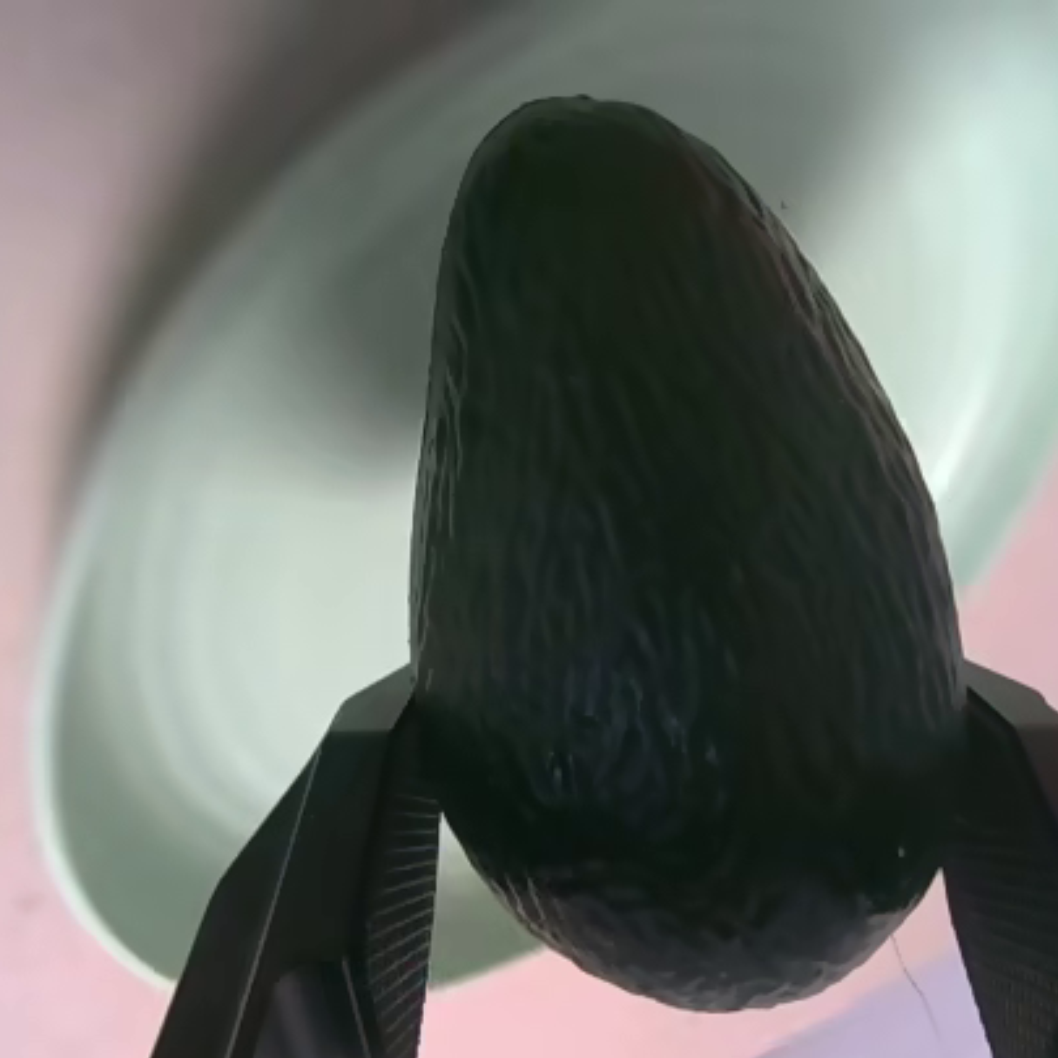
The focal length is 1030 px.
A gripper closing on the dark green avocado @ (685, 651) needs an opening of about 51 millimeters.
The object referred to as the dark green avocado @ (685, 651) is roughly 86 millimeters long.
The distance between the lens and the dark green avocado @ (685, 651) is 89 millimeters.
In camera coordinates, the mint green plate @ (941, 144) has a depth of 153 millimeters.
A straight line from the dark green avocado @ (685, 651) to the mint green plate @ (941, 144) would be 107 millimeters long.
